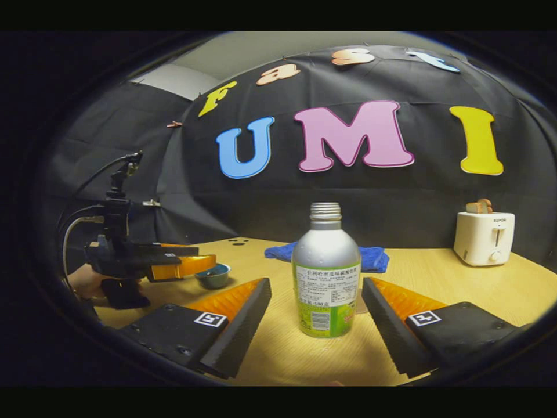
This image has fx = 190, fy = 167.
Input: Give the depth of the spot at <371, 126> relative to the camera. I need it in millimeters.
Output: 439 millimeters
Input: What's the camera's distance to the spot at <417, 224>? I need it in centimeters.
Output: 41 centimeters
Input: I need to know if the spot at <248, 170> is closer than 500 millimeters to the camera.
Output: no
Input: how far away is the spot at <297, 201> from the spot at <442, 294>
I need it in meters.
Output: 0.51 meters
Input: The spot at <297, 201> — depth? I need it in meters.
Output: 0.61 meters
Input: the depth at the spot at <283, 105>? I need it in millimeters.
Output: 606 millimeters
